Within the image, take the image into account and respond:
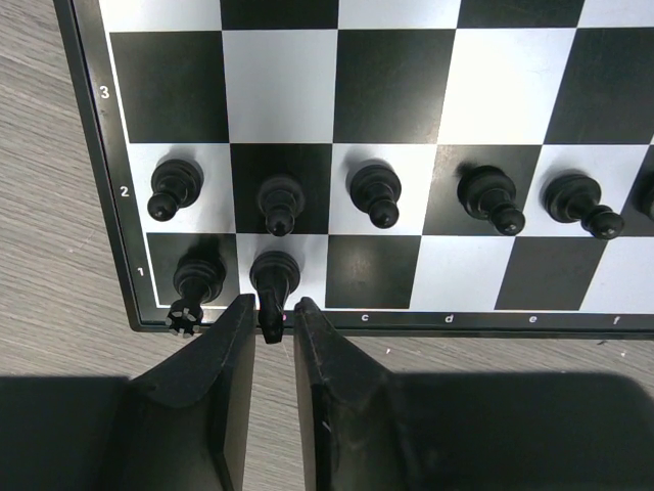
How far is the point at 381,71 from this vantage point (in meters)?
0.13

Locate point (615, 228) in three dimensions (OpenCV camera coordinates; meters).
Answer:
(0.078, -0.005, 0.129)

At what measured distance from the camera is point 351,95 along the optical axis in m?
0.13

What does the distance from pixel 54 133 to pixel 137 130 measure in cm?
3.9

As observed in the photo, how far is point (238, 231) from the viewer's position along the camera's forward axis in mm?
149

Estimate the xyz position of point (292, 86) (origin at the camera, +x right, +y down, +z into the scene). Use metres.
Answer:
(-0.010, -0.045, 0.127)

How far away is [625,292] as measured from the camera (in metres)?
0.17

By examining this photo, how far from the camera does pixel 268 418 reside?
8.77 inches

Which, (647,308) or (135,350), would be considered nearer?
(647,308)

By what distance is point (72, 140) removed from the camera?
0.479ft

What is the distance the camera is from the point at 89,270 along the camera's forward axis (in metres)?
0.17

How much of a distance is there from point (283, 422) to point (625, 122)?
188 millimetres

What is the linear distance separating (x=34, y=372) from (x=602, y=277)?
0.25 metres

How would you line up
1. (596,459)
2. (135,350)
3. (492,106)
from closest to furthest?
(596,459) < (492,106) < (135,350)

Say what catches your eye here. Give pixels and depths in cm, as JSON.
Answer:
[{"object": "rook", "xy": [198, 277], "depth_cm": 15.0}]

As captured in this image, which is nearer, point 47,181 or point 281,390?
point 47,181

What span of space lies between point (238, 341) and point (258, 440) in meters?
0.16

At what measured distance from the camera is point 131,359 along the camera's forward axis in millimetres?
198
